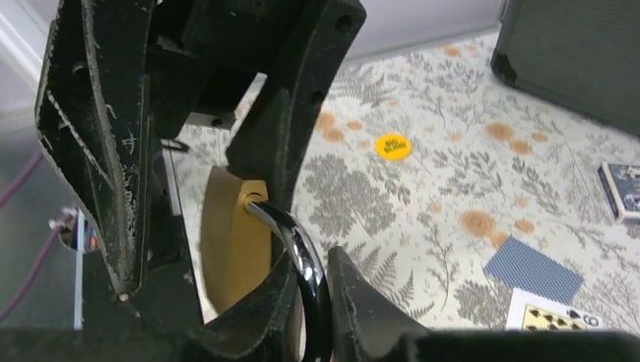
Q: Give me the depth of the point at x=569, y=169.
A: 0.567 meters.
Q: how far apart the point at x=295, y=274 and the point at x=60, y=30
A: 0.113 meters.
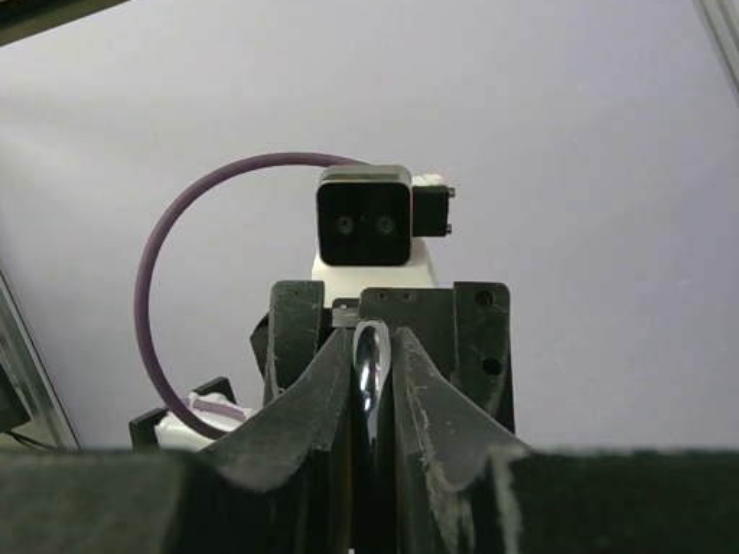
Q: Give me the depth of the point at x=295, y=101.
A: 0.814 meters.
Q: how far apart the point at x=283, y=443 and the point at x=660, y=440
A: 0.899 meters.
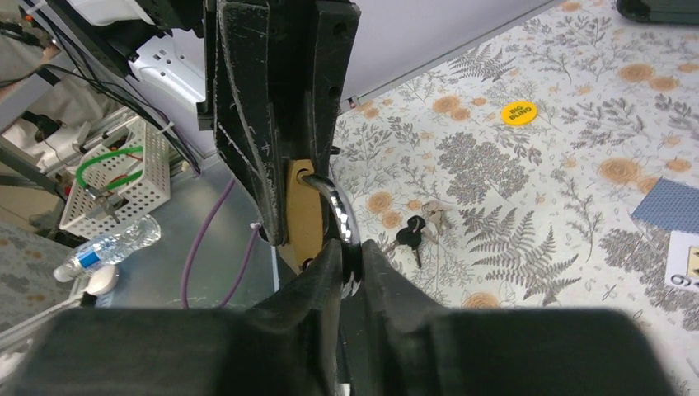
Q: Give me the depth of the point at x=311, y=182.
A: 0.180 meters.
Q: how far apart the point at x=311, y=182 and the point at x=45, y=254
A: 2.435 meters.
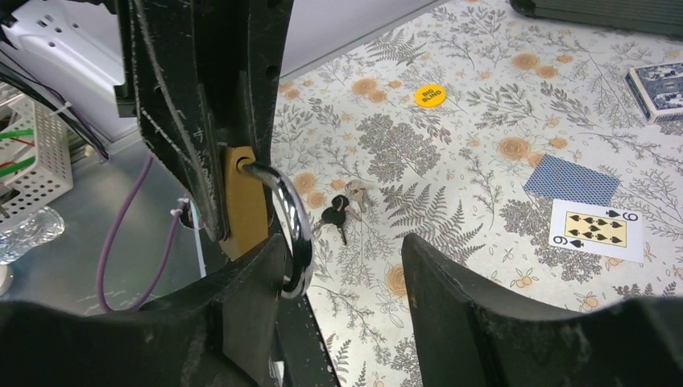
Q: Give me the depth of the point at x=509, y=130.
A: 0.491 meters.
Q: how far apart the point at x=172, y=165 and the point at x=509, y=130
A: 0.452 meters.
